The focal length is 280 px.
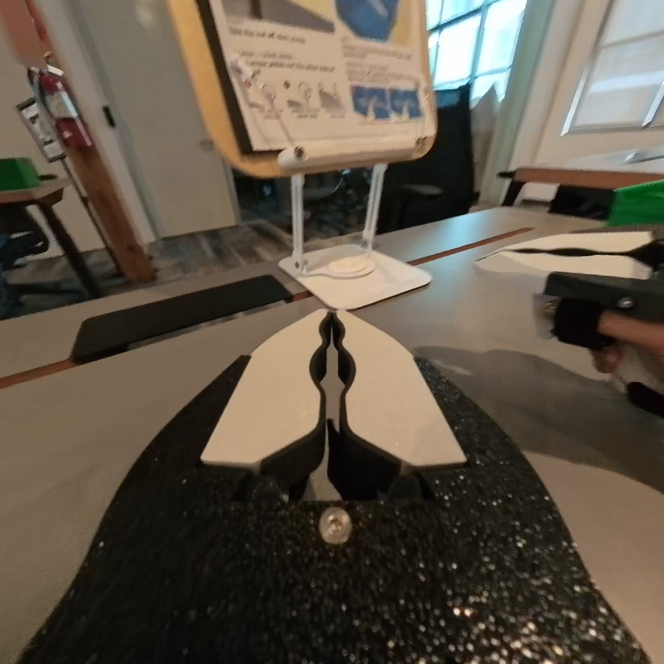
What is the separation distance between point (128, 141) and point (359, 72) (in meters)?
3.483

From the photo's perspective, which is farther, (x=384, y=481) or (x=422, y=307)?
(x=422, y=307)

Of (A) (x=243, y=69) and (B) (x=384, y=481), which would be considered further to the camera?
(A) (x=243, y=69)

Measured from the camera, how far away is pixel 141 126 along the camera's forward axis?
8.902ft

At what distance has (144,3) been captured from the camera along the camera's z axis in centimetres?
238.1

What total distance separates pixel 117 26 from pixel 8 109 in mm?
1120

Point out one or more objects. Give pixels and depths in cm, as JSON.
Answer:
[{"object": "instruction sheet", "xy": [323, 72], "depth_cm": 30.5}, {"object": "grey table", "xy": [72, 449], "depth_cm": 20.3}, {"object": "green bin", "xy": [639, 204], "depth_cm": 34.4}]

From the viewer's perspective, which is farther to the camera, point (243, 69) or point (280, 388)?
point (243, 69)

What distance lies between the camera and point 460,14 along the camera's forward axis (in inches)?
146.69

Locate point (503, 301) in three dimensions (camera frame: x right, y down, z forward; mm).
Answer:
(215, -39, 349)

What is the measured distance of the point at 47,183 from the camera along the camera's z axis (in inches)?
50.61

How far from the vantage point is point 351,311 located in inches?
13.63

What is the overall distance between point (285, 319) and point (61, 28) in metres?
3.606

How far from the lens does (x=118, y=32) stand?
2.380 meters

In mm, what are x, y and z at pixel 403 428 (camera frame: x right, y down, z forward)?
(18, 25, 72)

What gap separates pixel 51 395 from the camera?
0.250 meters

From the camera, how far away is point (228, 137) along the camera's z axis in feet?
0.876

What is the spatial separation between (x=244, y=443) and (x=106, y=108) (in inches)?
146.07
